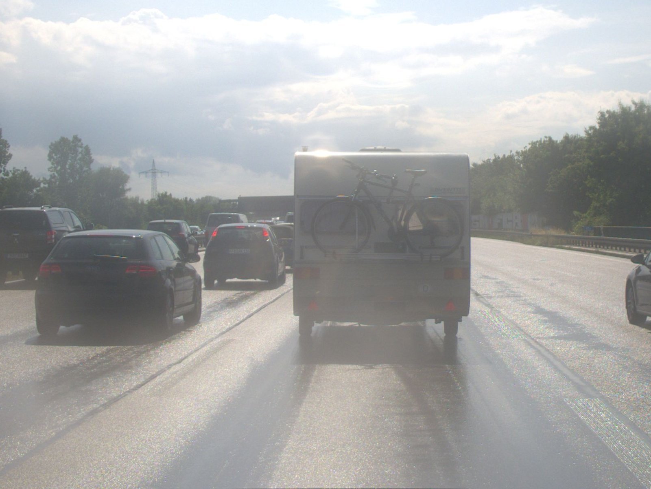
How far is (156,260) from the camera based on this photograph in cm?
1745

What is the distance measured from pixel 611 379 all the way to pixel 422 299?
3.74m

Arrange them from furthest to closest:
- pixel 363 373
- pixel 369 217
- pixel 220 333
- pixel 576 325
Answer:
pixel 576 325
pixel 220 333
pixel 369 217
pixel 363 373

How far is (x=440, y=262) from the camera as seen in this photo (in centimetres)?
1623

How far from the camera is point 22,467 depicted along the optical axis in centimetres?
866

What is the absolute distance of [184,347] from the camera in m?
16.5

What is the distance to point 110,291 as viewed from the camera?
57.1ft

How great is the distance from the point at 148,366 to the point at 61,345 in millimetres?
3180

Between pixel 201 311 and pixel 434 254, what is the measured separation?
16.9 ft

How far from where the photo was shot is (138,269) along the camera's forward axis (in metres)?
17.5

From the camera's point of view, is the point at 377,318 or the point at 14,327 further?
the point at 14,327

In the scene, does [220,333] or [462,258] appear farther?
[220,333]

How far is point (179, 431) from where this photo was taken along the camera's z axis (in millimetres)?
9993

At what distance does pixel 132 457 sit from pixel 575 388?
4981 millimetres

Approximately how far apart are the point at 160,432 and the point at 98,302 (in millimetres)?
7616

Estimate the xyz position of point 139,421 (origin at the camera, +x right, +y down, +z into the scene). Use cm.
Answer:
(-139, 132, 1046)

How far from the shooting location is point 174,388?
12.6 m

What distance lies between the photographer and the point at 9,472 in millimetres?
8394

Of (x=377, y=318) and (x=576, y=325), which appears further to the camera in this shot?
(x=576, y=325)

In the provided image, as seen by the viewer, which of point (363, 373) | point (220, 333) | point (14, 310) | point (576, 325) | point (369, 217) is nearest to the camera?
point (363, 373)

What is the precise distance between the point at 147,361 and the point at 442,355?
3.71m

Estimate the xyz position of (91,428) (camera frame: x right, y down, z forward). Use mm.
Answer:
(-1698, 1328, 10149)

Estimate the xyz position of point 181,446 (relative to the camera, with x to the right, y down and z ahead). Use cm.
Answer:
(-97, 135, 937)
